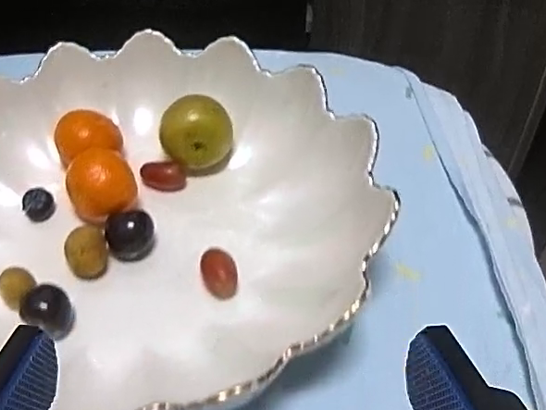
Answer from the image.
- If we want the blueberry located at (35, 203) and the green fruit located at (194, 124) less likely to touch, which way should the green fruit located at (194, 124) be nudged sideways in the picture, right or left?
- right
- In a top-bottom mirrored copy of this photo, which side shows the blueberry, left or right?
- left
